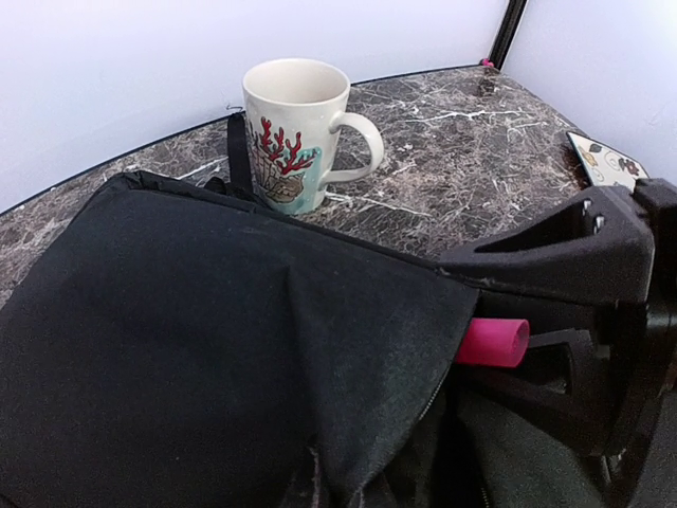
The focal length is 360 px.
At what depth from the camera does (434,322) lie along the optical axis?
0.139 metres

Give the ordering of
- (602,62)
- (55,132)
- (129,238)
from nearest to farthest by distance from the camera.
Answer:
(129,238), (55,132), (602,62)

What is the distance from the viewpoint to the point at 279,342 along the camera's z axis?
0.161 metres

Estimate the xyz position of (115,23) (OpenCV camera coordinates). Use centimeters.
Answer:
(-24.4, -26.4, 30.6)

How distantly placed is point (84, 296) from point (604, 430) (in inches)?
10.10

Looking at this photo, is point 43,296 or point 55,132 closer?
point 43,296

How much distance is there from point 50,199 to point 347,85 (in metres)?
0.379

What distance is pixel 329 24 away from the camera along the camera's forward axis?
47.6cm

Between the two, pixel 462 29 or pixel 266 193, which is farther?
pixel 462 29

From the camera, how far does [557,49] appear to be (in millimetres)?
627

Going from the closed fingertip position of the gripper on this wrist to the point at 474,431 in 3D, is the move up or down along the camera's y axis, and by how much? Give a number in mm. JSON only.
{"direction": "down", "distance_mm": 33}

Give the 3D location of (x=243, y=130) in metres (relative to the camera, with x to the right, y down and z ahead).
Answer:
(-0.111, -0.162, 0.445)

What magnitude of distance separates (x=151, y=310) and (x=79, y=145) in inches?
14.03

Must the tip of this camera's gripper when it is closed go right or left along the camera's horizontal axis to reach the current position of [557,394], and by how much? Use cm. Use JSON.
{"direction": "right", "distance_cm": 8.9}

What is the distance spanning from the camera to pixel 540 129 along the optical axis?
566 mm

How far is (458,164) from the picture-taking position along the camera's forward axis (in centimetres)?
46.1

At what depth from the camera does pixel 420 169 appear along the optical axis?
1.454 feet

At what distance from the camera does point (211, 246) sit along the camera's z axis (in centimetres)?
20.0

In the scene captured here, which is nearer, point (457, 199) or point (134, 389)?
point (134, 389)

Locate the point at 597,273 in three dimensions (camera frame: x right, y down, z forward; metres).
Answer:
(0.077, 0.005, 0.085)

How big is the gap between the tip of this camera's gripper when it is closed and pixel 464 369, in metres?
0.078

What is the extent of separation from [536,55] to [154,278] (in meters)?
0.919

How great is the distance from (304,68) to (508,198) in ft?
0.994

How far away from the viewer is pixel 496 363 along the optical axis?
132 millimetres

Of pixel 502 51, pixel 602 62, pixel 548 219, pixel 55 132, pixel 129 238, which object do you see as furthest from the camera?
pixel 502 51

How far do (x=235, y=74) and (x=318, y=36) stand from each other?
0.142 m

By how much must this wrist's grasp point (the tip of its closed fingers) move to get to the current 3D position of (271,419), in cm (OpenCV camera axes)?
(-2.7, 1.5, 4.8)
